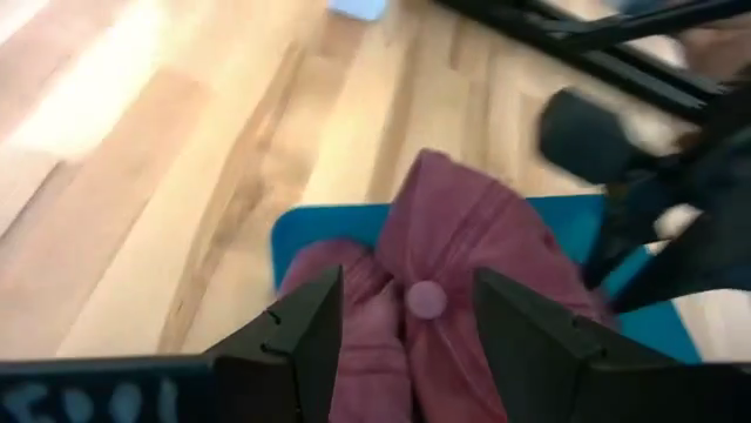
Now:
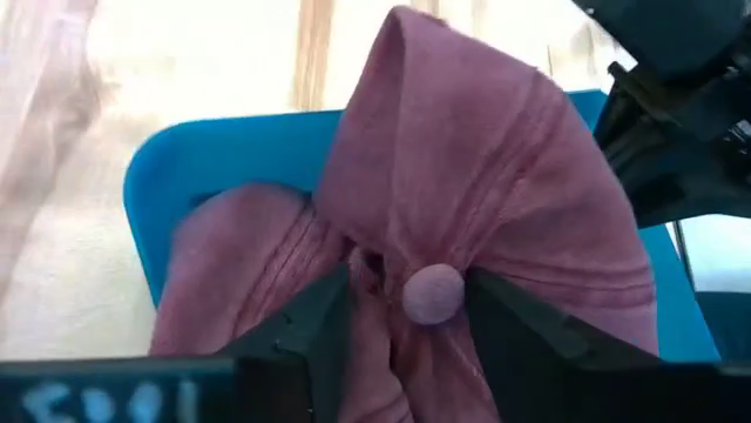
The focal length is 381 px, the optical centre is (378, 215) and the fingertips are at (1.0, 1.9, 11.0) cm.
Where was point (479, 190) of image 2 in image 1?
[455, 242]
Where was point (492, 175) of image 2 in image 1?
[462, 235]
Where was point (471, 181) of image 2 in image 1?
[450, 237]
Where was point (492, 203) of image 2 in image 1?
[464, 251]
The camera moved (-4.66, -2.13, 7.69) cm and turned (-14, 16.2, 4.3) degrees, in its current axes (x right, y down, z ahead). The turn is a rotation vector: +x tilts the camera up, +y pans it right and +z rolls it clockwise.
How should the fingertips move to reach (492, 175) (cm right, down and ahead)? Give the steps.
Match in image 1: (462, 235)
Lens distortion: small
Without the rotation = (462, 235) rotated by (14, -16.2, -4.3) degrees = (351, 139)
Parallax in x = 351 − 492 = -141 px
Pixels from centre = 351 − 378 = -27 px
Depth = (focal length × move right − pixels from centre × move ahead) / parallax = (381 × (-4.66) − (-27) × 7.69) / (-141) = (-1775.46 − (-207.63)) / (-141) = -1567.83 / (-141) = 11.1 cm
Right of the camera = (x − centre x) × depth / focal length = (492 − 378) × 11.1 / 381 = 3.3 cm
Down from the camera = (y − centre y) × depth / focal length = (175 − 215) × 11.1 / 381 = -1.2 cm
From the fingertips = (right, down, depth) − fingertips = (3.3, -1.2, 11.1) − (1.0, 1.9, 11.0) = (2.3, -3.1, 0.1) cm
Between the fingers? no
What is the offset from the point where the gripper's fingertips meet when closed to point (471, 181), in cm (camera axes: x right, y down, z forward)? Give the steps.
Match in image 1: (450, 237)
Lens distortion: small
Without the rotation = (450, 237) rotated by (14, -16.2, -4.3) degrees = (339, 141)
Parallax in x = 339 − 471 = -132 px
Pixels from centre = 339 − 378 = -39 px
Depth = (focal length × move right − pixels from centre × move ahead) / parallax = (381 × (-4.66) − (-39) × 7.69) / (-132) = (-1775.46 − (-299.91)) / (-132) = -1475.55 / (-132) = 11.2 cm
Right of the camera = (x − centre x) × depth / focal length = (471 − 378) × 11.2 / 381 = 2.7 cm
Down from the camera = (y − centre y) × depth / focal length = (181 − 215) × 11.2 / 381 = -1.0 cm
From the fingertips = (right, down, depth) − fingertips = (2.7, -1.0, 11.2) − (1.0, 1.9, 11.0) = (1.7, -2.9, 0.2) cm
Between the fingers? no
